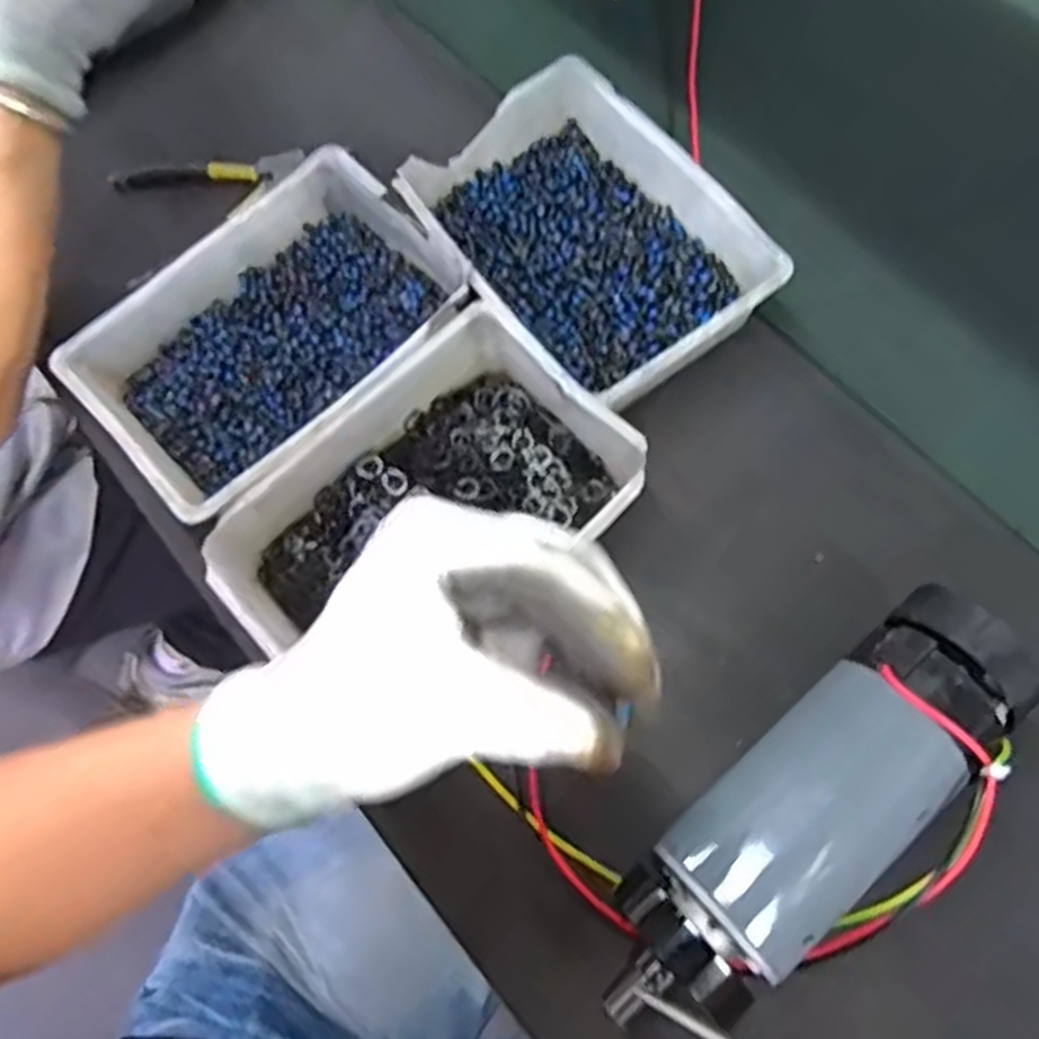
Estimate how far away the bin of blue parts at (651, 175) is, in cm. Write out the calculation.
Endpoints: (496, 108), (725, 339)
Physical span ~ 19.0 cm
Span in pixels = sqrt((725 - 496)**2 + (339 - 108)**2) = 325 px
Focal length ~ 860 px
Depth = focal length * physical span / span in pixels = 860 * 19.0 / 325 = 50.3 cm
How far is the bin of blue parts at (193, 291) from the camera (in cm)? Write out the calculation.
Endpoints: (120, 445), (401, 212)
Physical span ~ 20.7 cm
Span in pixels = sqrt((401 - 120)**2 + (445 - 212)**2) = 365 px
Depth = focal length * physical span / span in pixels = 860 * 20.7 / 365 = 48.8 cm
